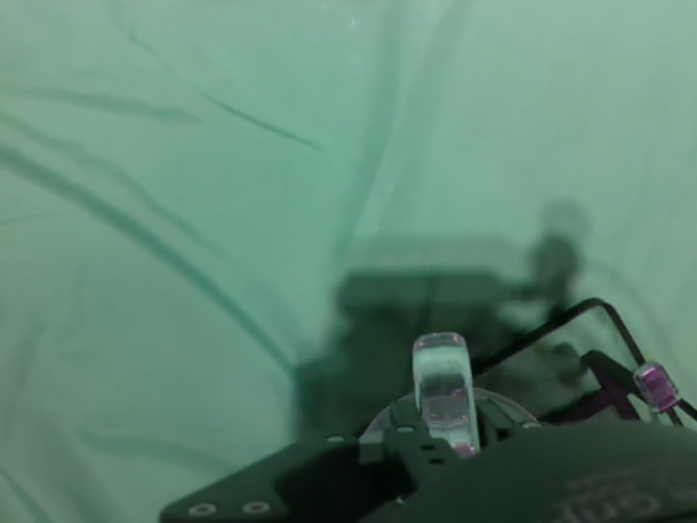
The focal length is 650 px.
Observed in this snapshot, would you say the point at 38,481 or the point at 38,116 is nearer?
the point at 38,116

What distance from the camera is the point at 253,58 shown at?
39.0cm

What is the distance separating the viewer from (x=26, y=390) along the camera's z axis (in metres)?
0.43

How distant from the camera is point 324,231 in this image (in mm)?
410

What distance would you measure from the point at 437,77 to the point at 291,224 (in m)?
0.12

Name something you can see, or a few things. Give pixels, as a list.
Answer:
- rack wire (596, 304)
- glass handle (443, 384)

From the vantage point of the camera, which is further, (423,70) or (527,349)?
(527,349)

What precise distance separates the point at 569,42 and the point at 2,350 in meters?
0.40

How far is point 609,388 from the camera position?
0.43 metres

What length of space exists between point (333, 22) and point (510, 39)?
0.10m

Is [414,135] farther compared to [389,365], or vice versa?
[389,365]

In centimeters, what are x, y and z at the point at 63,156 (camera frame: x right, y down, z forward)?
(-17.5, -6.4, 40.0)

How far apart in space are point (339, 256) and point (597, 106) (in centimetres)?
17.8

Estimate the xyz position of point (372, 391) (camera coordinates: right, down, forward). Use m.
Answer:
(0.016, 0.085, 0.431)

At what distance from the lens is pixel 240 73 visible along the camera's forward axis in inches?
15.42

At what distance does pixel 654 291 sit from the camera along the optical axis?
0.42 metres

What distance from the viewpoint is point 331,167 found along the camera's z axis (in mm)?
402

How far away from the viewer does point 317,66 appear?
1.282 ft
